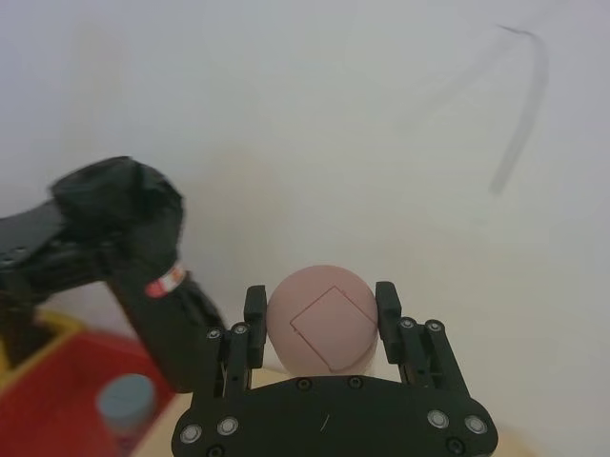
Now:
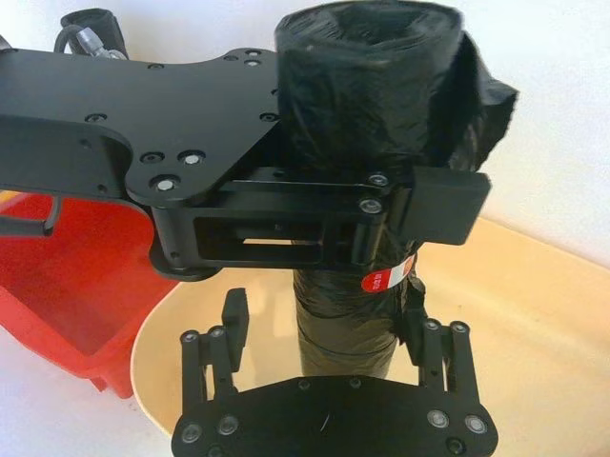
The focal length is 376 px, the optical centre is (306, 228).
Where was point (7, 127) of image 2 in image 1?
out of view
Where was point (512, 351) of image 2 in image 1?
out of view
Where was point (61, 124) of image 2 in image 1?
out of view
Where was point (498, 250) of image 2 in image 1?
hidden
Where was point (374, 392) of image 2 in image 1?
on the gripper
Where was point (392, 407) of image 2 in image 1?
on the gripper
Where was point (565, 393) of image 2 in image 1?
out of view
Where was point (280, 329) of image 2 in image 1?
out of view
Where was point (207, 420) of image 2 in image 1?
on the gripper
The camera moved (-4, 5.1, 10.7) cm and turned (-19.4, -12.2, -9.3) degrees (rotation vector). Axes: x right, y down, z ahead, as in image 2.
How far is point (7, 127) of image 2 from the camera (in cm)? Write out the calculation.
Same point in image 1: out of view, so can't triangulate
Depth by eye ~ 10.2 cm
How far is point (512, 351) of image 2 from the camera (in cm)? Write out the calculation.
Same point in image 1: out of view, so can't triangulate
Depth by eye ~ 29.0 cm
